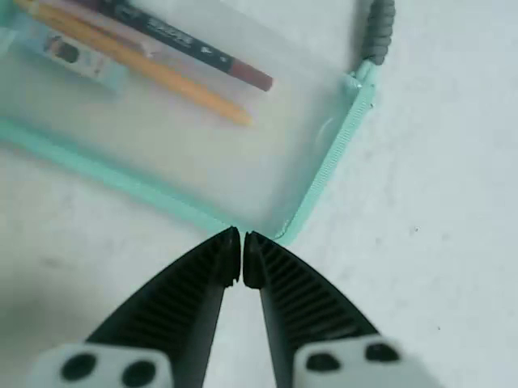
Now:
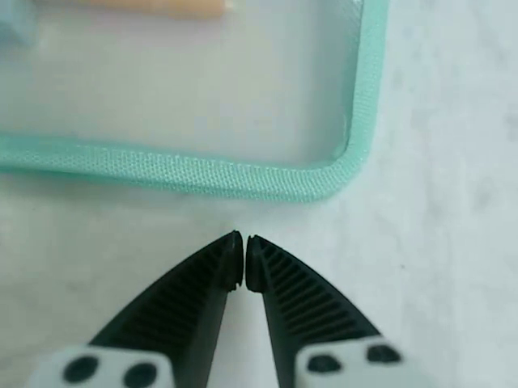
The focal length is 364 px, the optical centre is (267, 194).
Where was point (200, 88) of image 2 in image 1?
[219, 164]
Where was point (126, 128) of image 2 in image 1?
[165, 175]
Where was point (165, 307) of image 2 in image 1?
on the gripper
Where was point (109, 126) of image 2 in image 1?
[154, 170]
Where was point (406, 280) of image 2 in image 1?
hidden
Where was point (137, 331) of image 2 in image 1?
on the gripper
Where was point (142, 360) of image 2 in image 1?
on the gripper
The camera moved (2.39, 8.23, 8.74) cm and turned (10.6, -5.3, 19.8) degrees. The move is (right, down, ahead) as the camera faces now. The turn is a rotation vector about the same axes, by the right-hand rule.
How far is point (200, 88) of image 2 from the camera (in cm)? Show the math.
Match in image 1: (219, 164)
Lens distortion: small
Corrected for the turn = (219, 164) rotated by (-10.6, 5.3, -19.8) degrees = (256, 242)
Parallax in y = 242 − 88 = 154 px
Pixels from centre = 242 − 194 = 48 px
Depth = (focal length × move down − pixels from centre × move ahead) ÷ parallax = (364 × 8.23 − 48 × 8.74) ÷ 154 = (2995.72 − 419.52) ÷ 154 = 2576.2 ÷ 154 = 16.7 cm
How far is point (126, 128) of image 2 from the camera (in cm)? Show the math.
Match in image 1: (165, 175)
Lens distortion: small
Corrected for the turn = (165, 175) rotated by (-10.6, 5.3, -19.8) degrees = (210, 271)
Parallax in y = 271 − 128 = 143 px
Pixels from centre = 271 − 194 = 77 px
Depth = (focal length × move down − pixels from centre × move ahead) ÷ parallax = (364 × 8.23 − 77 × 8.74) ÷ 143 = (2995.72 − 672.98) ÷ 143 = 2322.74 ÷ 143 = 16.2 cm
